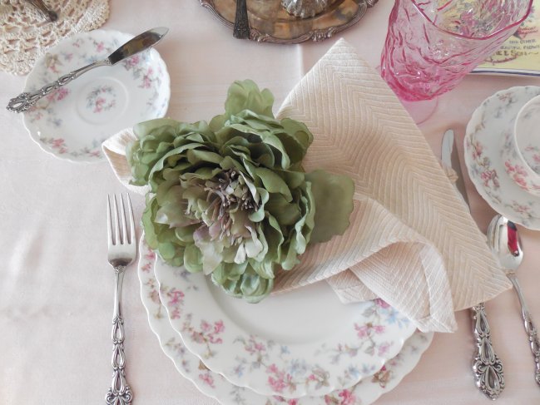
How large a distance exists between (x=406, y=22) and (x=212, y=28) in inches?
10.0

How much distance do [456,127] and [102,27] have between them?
0.47 m

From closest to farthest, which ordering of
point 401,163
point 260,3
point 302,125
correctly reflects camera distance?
point 302,125 < point 401,163 < point 260,3

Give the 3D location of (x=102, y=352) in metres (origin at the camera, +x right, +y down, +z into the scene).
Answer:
(-0.16, 0.15, 0.42)

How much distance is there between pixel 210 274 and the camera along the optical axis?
1.32ft

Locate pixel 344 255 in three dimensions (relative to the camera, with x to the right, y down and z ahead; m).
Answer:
(0.06, 0.04, 0.36)

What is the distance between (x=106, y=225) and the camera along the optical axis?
0.47m

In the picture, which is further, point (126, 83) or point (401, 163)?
point (126, 83)

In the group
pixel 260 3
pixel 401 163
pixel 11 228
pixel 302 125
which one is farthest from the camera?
pixel 260 3

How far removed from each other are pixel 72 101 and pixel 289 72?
0.89ft

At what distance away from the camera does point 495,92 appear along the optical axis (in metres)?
0.52

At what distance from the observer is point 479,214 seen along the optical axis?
0.46m

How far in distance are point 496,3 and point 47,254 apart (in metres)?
0.56

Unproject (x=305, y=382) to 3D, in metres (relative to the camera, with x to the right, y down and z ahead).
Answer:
(0.03, 0.15, 0.37)

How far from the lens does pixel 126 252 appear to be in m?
0.45

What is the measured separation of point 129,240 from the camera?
452mm

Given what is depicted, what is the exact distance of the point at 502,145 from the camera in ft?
1.57

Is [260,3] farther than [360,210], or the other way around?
[260,3]

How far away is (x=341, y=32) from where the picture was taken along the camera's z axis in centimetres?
56

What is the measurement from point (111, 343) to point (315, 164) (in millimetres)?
267

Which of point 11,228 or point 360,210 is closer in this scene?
point 360,210

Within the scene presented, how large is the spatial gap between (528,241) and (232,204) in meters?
0.34

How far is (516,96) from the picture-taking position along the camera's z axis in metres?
0.50
